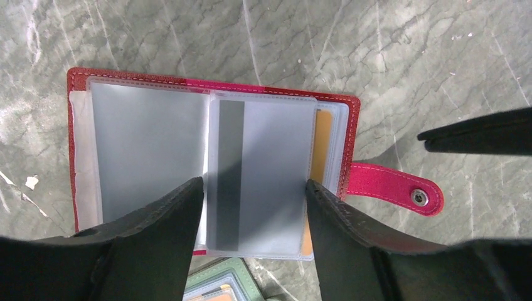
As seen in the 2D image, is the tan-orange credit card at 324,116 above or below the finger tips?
The tan-orange credit card at 324,116 appears above the finger tips in the 2D image.
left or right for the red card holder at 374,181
Going by the photo, right.
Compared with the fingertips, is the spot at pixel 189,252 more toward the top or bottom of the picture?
The spot at pixel 189,252 is closer to the bottom edge than the fingertips.
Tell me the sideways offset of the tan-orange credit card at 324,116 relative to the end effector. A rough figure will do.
Looks like 4 cm right.
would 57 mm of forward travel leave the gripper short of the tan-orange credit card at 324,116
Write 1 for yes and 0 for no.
0
